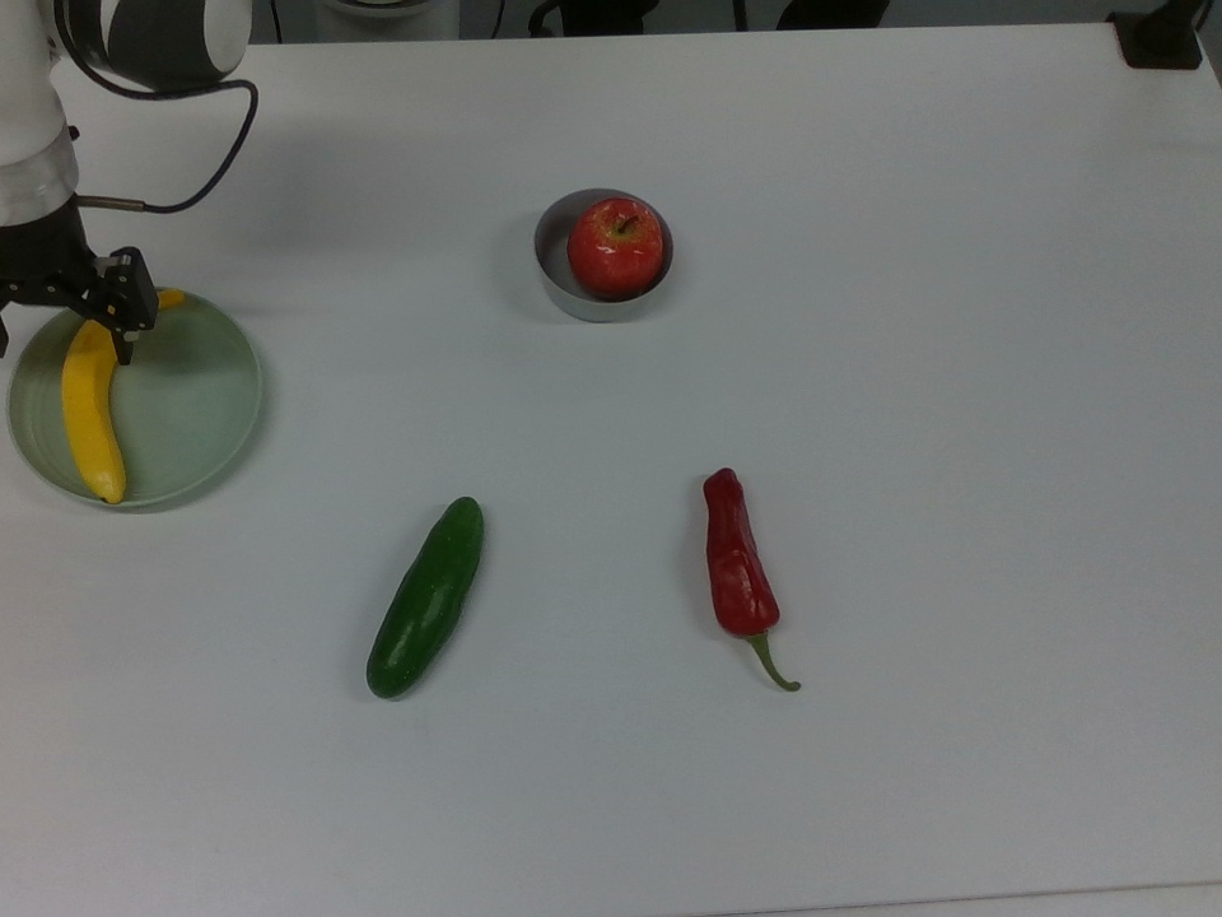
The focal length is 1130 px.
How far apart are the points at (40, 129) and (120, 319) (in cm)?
18.0
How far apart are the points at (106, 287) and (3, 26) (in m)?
0.242
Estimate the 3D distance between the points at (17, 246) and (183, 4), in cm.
19.7
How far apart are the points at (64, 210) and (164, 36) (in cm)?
14.8
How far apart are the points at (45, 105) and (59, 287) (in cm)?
15.0
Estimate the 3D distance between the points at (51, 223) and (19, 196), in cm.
3.9
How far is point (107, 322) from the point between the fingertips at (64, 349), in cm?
6.6
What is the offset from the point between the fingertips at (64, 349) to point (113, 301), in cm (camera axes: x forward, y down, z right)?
-3.5, -3.2, 4.9
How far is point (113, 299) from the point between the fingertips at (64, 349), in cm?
6.9
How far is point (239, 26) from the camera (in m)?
0.679
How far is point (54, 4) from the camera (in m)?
0.658
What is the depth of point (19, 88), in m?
0.640
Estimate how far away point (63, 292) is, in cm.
78.9
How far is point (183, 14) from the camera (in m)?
0.646
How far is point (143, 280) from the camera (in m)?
0.811
